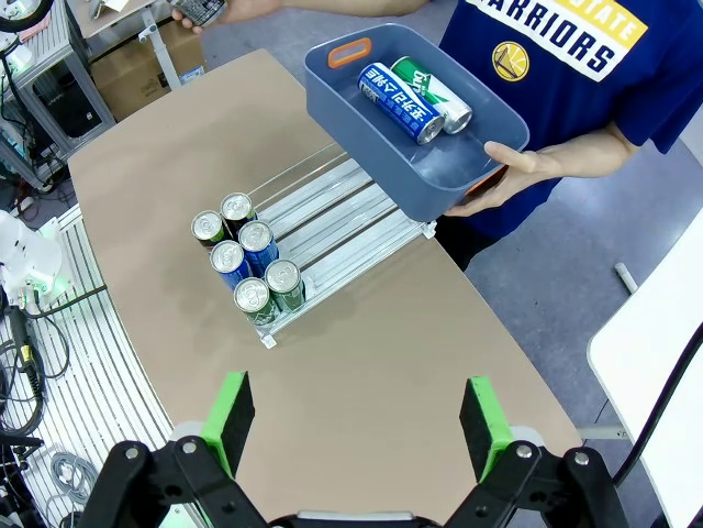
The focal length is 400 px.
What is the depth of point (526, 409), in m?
0.648
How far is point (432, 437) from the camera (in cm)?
62.9
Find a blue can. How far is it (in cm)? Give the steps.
Location: (257, 241)
Edges: (245, 253), (275, 242)
Size in the image = √((275 - 245)² + (253 - 242)²) = 32 px
Physical size ≈ 4.8 cm
Distance = focal length · physical size / size in the image = 400 · 4.8 / 32 = 60.0 cm
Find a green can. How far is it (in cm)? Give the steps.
Location: (283, 281)
Edges: (272, 291), (300, 278)
Size in the image = √((300 - 272)² + (291 - 278)²) = 31 px
Physical size ≈ 4.6 cm
Distance = focal length · physical size / size in the image = 400 · 4.6 / 31 = 59.4 cm
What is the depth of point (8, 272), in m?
0.690
